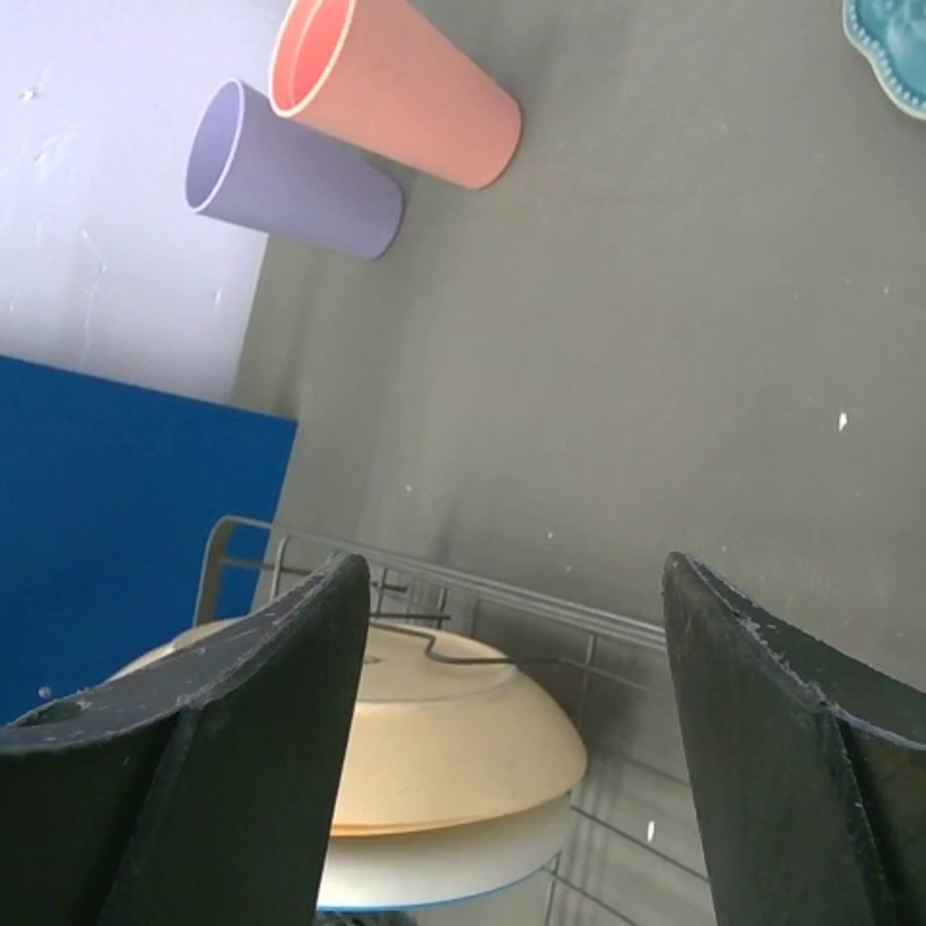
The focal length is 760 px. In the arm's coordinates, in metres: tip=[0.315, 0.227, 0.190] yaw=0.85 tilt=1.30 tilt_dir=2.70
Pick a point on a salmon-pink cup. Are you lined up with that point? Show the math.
Salmon-pink cup: at (369, 76)
Going straight down, the gripper lands at: (866, 635)
Gap right in the image ~ -0.163 m
Gap up in the image ~ 0.279 m
Image right, in the arm's axes = (cos(yaw), sin(yaw)) = (cos(0.85), sin(0.85)) = (0.660, 0.751)
Image up, in the arm's axes = (-sin(yaw), cos(yaw)) = (-0.751, 0.660)
Move = gap right * image right + gap up * image up = -0.163 * (0.660, 0.751) + 0.279 * (-0.751, 0.660) = (-0.317, 0.062) m
New position = tip + move = (0.315, 0.227) + (-0.317, 0.062) = (-0.002, 0.289) m
Length of the move = sqrt((-0.317)**2 + 0.062**2) = 0.323 m
Lined up (within 0.02 m)? 0.323 >= 0.02, so no
